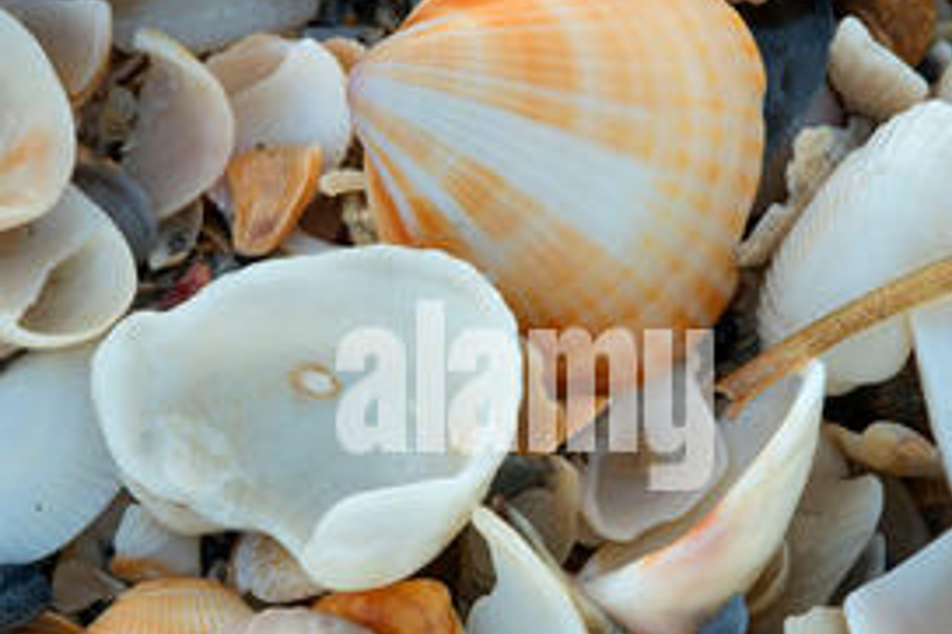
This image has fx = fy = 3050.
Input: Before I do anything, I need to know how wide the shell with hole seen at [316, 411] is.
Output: ~1.6 inches
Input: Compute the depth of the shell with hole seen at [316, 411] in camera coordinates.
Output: ~11.6 inches
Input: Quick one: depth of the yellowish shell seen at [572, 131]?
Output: ~11.6 inches
